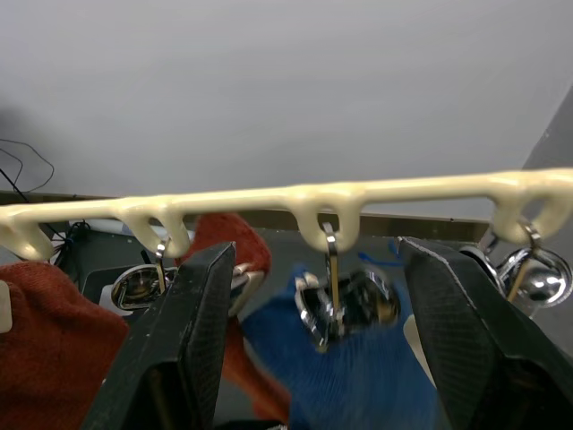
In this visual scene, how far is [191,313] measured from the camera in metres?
0.068

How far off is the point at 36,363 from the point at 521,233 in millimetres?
198

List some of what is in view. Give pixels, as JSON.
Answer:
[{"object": "clip hanger", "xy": [295, 198]}]

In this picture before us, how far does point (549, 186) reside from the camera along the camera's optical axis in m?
0.097

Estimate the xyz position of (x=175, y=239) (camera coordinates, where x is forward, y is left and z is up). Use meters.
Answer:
(0.119, 0.037, -0.008)

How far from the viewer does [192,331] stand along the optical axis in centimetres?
6.5

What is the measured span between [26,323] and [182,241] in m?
0.091

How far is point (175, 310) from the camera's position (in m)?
0.069

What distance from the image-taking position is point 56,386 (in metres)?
0.164

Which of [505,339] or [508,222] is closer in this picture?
[505,339]

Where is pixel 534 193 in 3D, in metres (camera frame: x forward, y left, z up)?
(0.096, -0.069, 0.006)

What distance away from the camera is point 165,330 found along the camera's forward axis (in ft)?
0.212

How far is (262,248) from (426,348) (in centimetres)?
10.0

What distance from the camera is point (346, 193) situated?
10.5cm

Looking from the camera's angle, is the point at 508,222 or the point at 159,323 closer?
the point at 159,323

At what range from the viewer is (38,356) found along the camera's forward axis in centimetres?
15.6
